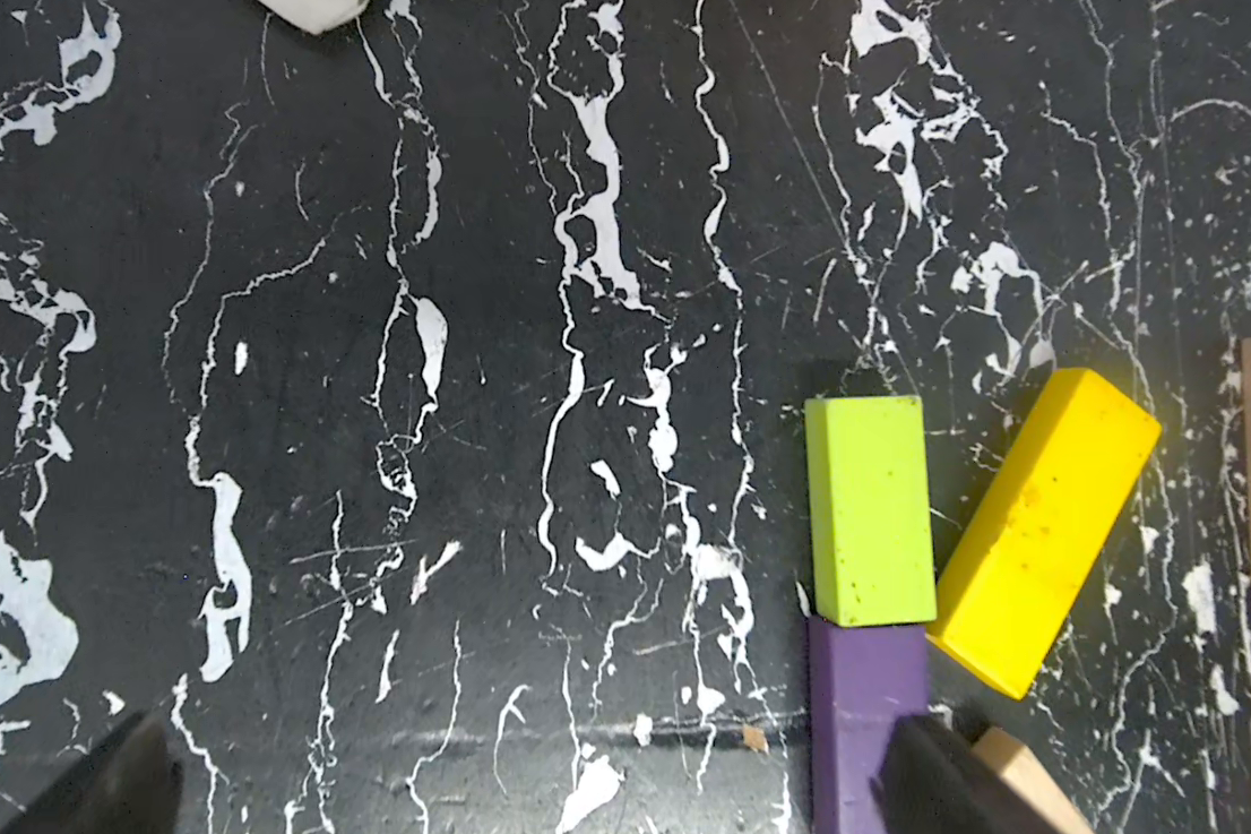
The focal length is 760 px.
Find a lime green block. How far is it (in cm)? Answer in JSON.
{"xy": [862, 432], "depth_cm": 22.0}
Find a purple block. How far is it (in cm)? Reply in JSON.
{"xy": [862, 663], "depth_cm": 21.4}
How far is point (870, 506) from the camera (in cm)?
21.8
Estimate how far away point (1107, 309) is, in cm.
24.8
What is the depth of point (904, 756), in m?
0.09
